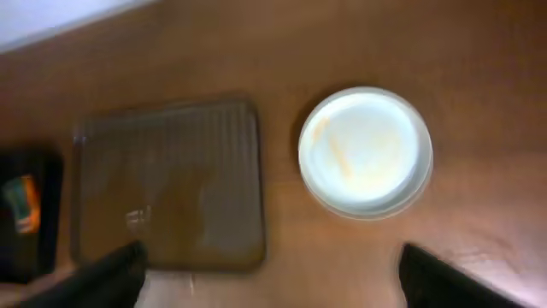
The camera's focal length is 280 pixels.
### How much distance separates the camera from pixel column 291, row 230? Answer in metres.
About 0.448 m from the camera.

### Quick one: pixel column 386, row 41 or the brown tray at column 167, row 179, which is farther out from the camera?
Farther: the brown tray at column 167, row 179

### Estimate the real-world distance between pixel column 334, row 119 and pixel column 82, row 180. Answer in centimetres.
52.3 cm or so.

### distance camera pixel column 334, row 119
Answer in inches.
The depth is 17.7 in.

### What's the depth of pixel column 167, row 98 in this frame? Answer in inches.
Depth: 21.5 in.

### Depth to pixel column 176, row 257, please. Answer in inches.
About 19.4 in from the camera.

